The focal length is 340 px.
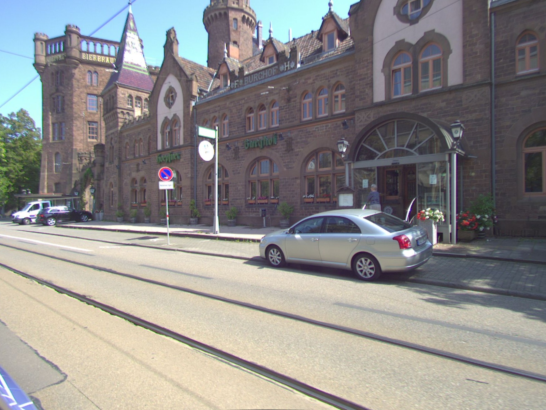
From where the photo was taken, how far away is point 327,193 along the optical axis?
16987 mm

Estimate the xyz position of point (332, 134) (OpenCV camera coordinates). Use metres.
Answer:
(2.80, -3.26, 16.23)

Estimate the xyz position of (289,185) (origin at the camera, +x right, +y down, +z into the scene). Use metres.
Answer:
(0.86, -0.99, 17.83)

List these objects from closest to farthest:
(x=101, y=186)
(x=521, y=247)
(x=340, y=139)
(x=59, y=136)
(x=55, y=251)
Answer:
1. (x=521, y=247)
2. (x=55, y=251)
3. (x=340, y=139)
4. (x=101, y=186)
5. (x=59, y=136)

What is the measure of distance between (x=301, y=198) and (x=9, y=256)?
40.0ft

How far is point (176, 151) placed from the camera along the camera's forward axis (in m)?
23.6

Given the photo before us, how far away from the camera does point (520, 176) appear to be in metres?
11.7

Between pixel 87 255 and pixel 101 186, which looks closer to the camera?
pixel 87 255

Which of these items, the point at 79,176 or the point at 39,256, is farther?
the point at 79,176

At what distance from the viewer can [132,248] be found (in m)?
14.5

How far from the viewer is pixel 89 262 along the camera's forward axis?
9959 mm

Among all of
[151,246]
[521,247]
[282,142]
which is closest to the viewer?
[521,247]

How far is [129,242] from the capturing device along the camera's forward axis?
16998mm

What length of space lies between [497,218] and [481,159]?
6.83 ft

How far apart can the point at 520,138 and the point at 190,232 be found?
48.8ft

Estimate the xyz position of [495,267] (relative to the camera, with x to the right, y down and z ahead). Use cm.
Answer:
(516, 140, 798)

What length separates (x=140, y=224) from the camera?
89.7 feet

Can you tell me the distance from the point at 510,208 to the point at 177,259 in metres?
11.3

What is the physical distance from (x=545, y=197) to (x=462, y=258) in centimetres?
488

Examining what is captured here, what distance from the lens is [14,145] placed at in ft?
212

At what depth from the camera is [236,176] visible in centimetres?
2038

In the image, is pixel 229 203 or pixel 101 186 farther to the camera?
pixel 101 186

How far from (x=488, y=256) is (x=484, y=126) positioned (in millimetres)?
5426
